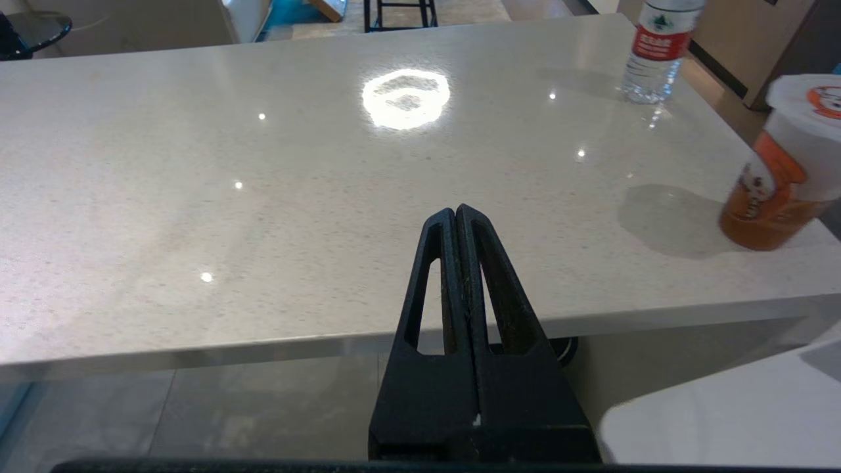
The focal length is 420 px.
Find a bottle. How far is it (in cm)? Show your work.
Pixel: (658, 49)
Edges: (633, 39), (683, 56)
Size in the image = √((683 - 633)² + (56 - 39)²) = 53 px
True size ≈ 6.2 cm
Depth = focal length × true size / size in the image = 420 × 6.2 / 53 = 49.1 cm
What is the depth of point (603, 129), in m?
0.518
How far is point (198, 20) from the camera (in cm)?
203.3
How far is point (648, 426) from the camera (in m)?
0.380
